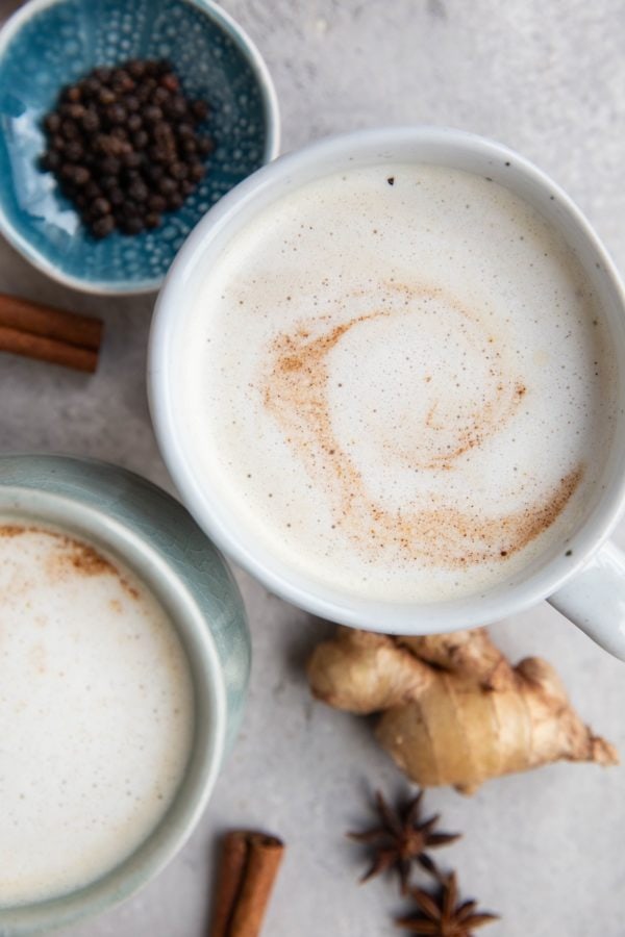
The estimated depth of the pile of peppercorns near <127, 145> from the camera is 350mm.
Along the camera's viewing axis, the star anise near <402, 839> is 375mm out.
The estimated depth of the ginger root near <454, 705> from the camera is 362mm.
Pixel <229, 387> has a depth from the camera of 303mm.
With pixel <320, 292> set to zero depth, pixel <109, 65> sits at 54mm.
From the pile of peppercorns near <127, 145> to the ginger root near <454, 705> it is 150mm.
